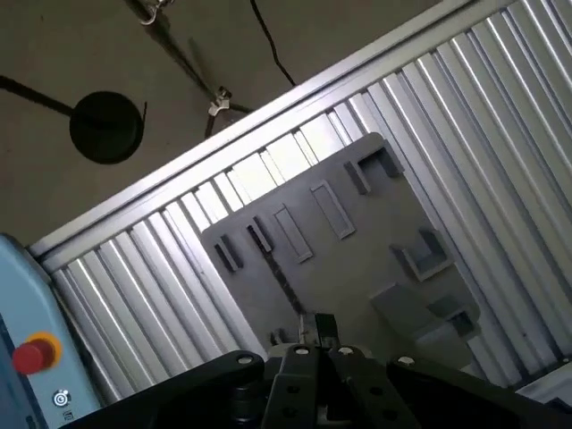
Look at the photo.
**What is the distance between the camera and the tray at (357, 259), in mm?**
350 mm

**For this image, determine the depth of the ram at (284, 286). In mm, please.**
351 mm

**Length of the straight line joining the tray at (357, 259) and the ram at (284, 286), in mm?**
77 mm

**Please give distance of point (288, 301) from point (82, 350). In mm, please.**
221 mm

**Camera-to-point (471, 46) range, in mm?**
350 mm

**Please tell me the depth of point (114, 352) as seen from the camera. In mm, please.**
367 mm

